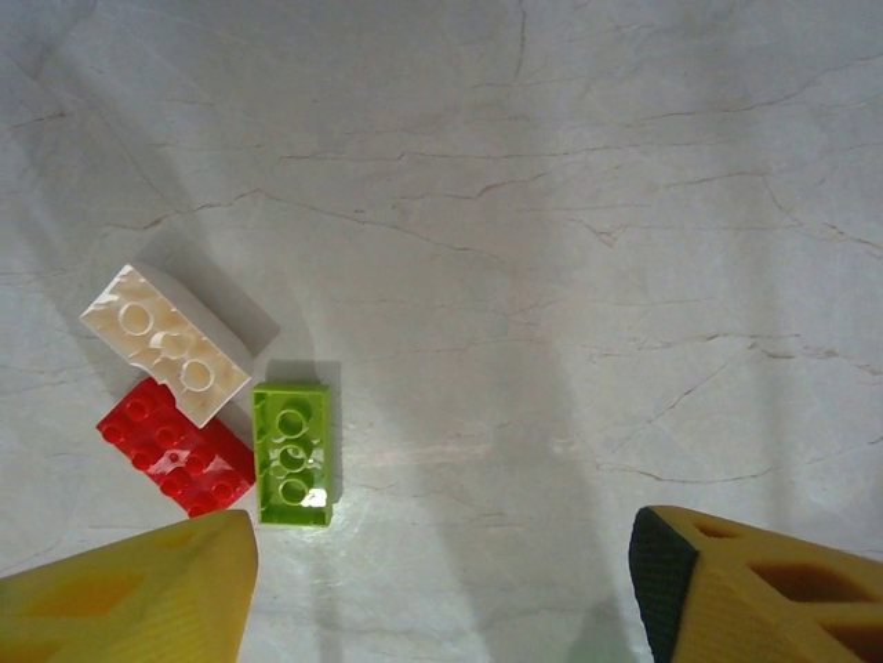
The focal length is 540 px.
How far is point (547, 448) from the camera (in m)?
0.244
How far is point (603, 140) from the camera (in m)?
0.213
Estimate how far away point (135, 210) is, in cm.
22.4
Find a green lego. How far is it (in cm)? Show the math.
Pixel: (293, 413)
Opposite edges: (255, 454), (331, 454)
Span in pixels = 331 - 255 = 76 px
Real span ~ 3.4 cm
Depth = focal length * real span / span in pixels = 540 * 3.4 / 76 = 24.2 cm
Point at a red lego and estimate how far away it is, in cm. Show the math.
Pixel: (200, 468)
Opposite edges: (125, 396), (236, 498)
Span in pixels = sqrt((236 - 125)**2 + (498 - 396)**2) = 151 px
Real span ~ 6.1 cm
Depth = focal length * real span / span in pixels = 540 * 6.1 / 151 = 21.8 cm
